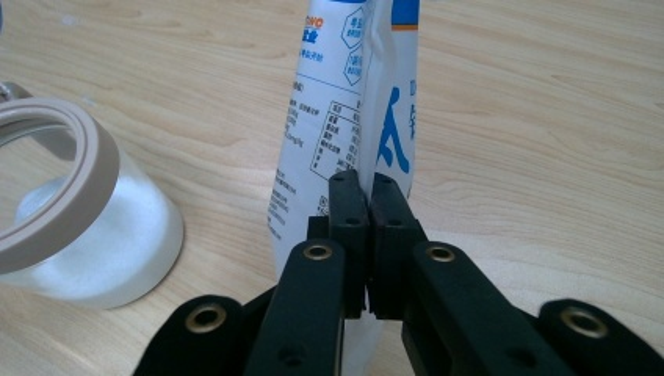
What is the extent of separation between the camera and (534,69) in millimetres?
281

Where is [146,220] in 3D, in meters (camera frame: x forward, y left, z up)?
(0.179, 0.097, -0.017)

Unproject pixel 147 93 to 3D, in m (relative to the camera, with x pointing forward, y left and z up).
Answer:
(0.284, 0.154, 0.079)

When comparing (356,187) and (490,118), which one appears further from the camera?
(490,118)

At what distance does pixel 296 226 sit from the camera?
14.9cm

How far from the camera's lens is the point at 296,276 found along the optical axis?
0.213 feet

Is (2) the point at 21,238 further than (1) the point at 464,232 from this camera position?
No

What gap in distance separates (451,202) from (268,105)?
0.16 m

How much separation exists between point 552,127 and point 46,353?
355 mm

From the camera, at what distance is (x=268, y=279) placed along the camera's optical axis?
20.3 cm

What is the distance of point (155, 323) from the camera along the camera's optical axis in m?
0.19

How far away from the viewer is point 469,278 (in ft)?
0.21

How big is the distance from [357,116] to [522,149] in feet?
0.59

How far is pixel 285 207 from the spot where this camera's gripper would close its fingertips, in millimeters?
51

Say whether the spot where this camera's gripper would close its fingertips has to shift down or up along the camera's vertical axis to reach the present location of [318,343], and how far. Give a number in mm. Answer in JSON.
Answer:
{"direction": "down", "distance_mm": 16}

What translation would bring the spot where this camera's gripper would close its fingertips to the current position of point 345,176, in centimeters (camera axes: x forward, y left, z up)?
(0.2, 0.4, 1.0)

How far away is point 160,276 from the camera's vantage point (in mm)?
200

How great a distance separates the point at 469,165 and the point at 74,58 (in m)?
0.36

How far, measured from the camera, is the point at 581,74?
276 mm

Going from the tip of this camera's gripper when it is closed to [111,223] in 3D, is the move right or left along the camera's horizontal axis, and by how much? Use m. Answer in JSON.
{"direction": "left", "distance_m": 0.107}

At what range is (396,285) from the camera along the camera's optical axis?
0.08 meters

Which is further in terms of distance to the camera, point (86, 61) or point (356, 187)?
point (86, 61)

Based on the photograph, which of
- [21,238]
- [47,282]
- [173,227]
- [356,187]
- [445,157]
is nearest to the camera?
[356,187]

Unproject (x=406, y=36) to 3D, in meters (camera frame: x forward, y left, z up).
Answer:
(0.102, -0.023, 0.046)

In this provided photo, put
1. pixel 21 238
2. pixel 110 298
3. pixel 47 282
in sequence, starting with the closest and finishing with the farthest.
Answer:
pixel 21 238
pixel 47 282
pixel 110 298

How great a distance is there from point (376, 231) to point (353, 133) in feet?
0.16

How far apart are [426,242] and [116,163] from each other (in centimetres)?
14.1
